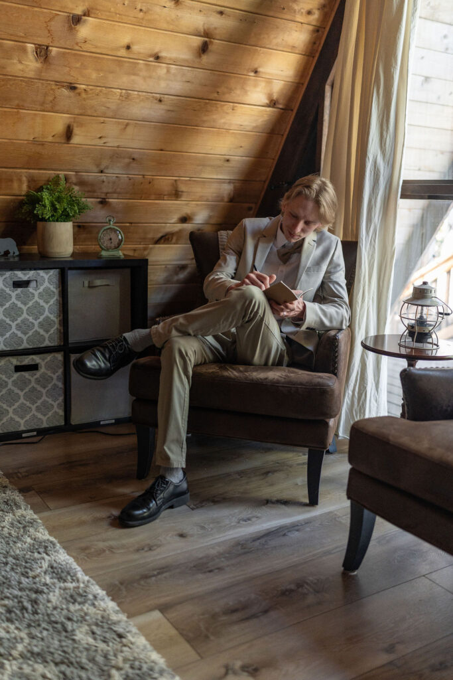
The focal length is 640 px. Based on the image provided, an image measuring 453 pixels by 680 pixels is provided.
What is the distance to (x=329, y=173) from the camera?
9.86ft

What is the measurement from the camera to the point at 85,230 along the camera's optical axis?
3.04m

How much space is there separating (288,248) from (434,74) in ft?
3.29

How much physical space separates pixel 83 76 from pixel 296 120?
1088mm

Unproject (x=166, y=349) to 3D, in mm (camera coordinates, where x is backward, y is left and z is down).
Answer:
(-2230, 209, 33)

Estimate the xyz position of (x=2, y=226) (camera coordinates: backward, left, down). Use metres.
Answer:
(-2.85, 0.99, -0.50)

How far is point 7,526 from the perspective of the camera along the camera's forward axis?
198 centimetres

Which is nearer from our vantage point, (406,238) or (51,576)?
(51,576)

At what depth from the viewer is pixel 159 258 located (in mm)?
3283

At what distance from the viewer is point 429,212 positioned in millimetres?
2869

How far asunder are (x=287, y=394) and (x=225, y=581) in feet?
2.18

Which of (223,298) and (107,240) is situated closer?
(223,298)

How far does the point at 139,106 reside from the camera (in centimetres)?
273

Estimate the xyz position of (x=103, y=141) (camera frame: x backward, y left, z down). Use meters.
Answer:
(-2.77, 0.53, -0.86)

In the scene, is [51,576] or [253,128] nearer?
[51,576]

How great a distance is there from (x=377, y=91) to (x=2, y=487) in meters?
2.14

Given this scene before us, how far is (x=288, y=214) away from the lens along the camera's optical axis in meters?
2.48

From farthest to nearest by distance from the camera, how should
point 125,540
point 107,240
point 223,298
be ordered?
point 107,240, point 223,298, point 125,540

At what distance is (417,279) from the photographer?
315 cm

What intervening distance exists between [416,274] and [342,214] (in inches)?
18.3

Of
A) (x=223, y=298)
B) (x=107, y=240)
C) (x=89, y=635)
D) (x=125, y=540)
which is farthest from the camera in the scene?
(x=107, y=240)

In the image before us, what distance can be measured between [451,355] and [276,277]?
0.75m

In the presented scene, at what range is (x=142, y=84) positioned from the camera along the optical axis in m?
2.66
